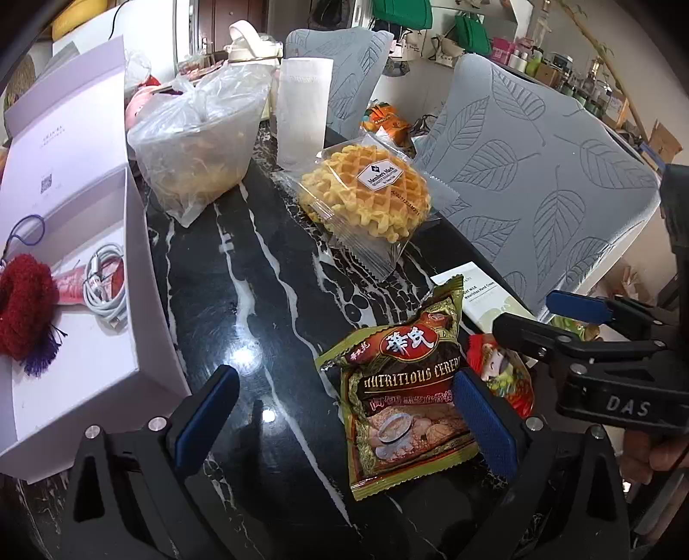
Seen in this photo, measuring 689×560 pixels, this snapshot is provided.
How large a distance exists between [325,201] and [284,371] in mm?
116

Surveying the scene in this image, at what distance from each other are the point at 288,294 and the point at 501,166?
0.421 metres

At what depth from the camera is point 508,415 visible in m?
0.069

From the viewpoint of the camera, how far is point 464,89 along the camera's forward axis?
0.355 m

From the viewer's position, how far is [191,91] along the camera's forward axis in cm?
17.1

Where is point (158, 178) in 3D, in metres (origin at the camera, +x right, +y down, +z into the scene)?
(-0.165, -0.101, 0.178)

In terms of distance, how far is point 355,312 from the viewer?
0.174 metres

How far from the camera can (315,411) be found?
0.135 meters

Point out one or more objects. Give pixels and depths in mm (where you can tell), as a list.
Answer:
- black marble table [258,293]: 175 mm
- wrapped waffle [366,194]: 172 mm
- white box [73,275]
- white roll [302,112]: 214 mm
- red knitted ornament [23,309]
- white cable [105,284]

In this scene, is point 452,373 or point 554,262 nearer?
point 452,373

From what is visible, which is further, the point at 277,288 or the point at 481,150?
the point at 481,150

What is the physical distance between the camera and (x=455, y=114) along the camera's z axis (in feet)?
1.285

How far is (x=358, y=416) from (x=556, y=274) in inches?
15.67

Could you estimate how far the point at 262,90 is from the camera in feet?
0.620

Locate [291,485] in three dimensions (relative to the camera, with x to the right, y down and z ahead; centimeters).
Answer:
(-2.7, 10.1, 10.8)

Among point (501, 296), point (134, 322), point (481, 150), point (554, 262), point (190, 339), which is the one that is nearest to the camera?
point (134, 322)

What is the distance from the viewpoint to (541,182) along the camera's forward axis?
31.3 cm
